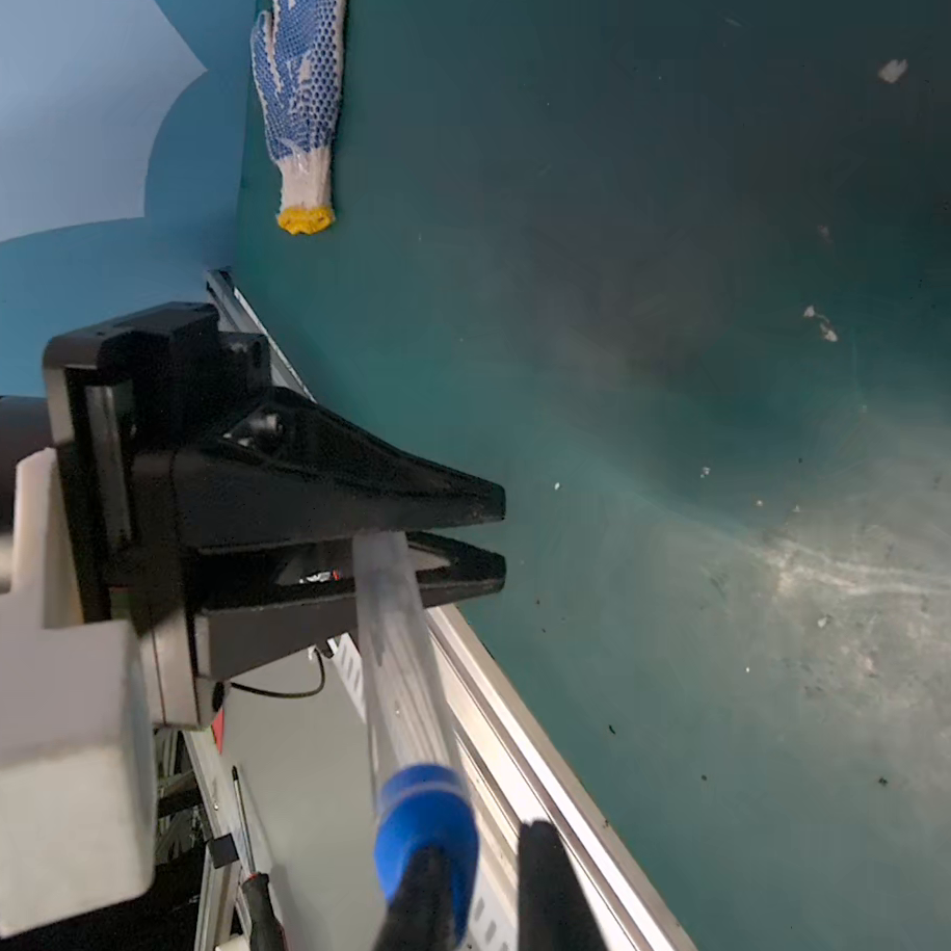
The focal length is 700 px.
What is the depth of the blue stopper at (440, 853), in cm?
9.3
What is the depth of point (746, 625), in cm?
22.5
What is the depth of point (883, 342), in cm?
18.5
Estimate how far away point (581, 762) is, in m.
0.30
